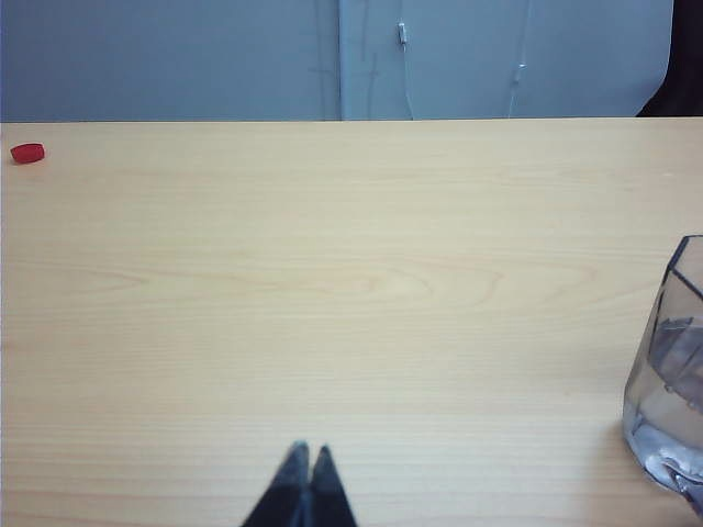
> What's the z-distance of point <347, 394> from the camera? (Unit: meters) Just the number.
0.281
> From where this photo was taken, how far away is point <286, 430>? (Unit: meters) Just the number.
0.261
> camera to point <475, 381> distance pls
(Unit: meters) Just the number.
0.288
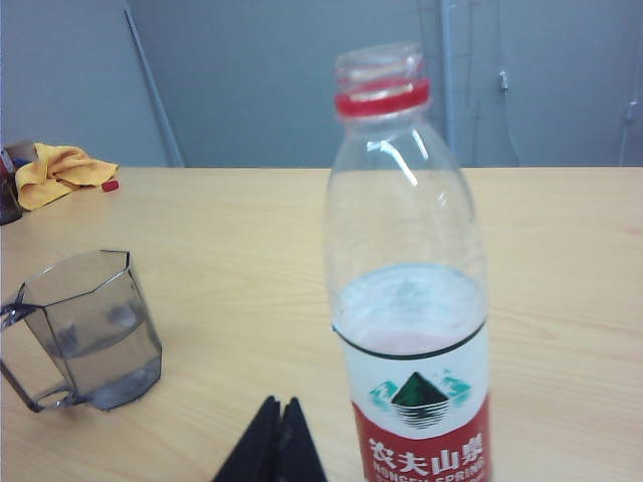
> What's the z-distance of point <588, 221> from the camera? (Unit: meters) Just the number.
0.487
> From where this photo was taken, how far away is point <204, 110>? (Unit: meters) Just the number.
2.439
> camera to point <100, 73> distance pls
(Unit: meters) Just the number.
2.335
